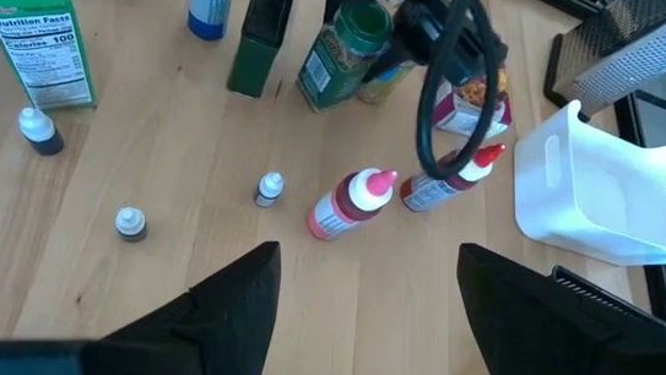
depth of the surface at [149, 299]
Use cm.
28.6 centimetres

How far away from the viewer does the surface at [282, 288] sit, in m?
0.322 metres

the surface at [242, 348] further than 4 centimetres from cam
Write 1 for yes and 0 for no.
1

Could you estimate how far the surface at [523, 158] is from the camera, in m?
0.446 metres

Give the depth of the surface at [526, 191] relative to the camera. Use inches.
16.8 inches

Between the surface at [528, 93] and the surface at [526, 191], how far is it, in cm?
15.9 centimetres

